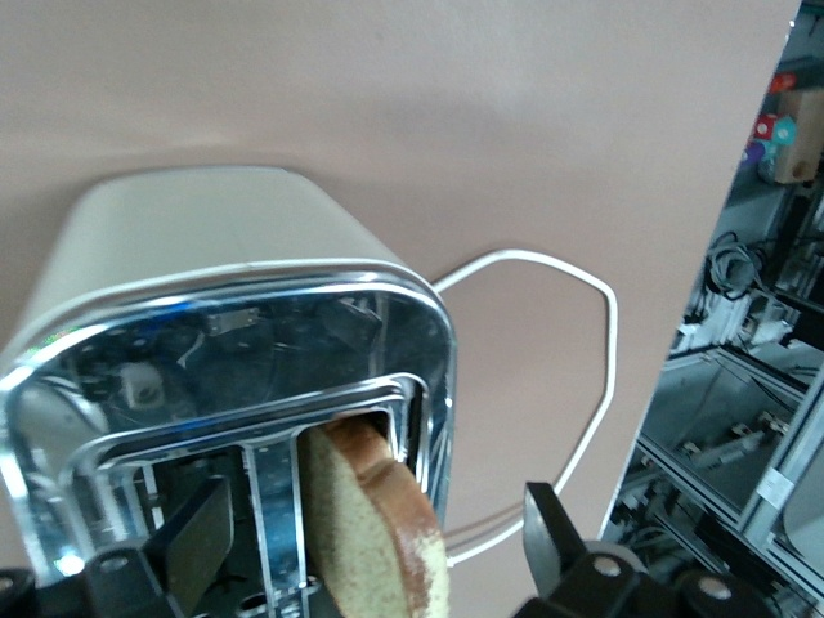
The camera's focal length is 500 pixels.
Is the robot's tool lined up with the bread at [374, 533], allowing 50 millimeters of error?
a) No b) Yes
b) Yes
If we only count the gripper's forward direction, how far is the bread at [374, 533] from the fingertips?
1.4 centimeters
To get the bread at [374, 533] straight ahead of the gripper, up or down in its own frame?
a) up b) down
b) down
